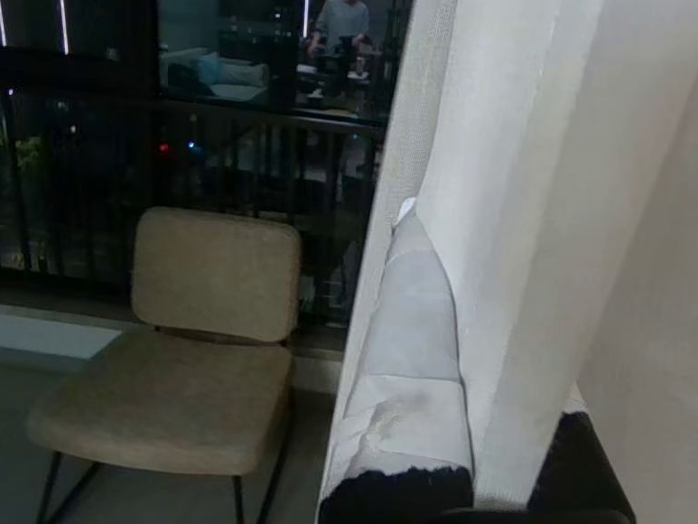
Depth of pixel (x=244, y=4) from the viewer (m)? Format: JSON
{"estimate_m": 1.69}
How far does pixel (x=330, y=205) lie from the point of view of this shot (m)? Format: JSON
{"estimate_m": 1.91}
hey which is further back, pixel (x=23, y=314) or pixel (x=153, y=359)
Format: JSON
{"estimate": "pixel (x=23, y=314)"}
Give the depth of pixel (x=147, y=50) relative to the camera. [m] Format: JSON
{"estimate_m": 1.78}
